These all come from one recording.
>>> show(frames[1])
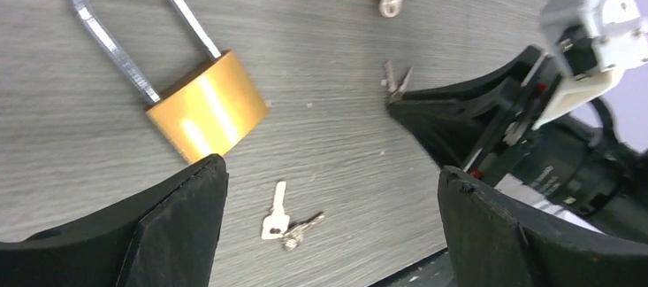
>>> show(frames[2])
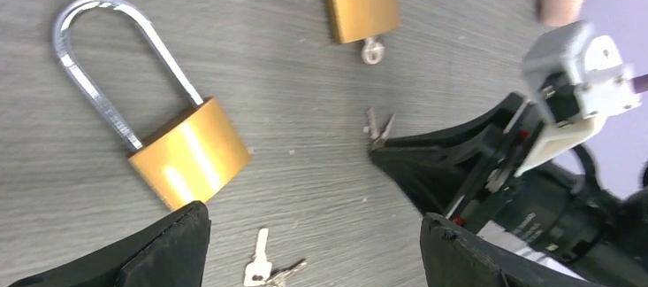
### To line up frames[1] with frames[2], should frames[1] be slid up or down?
down

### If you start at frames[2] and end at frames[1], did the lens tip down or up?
down

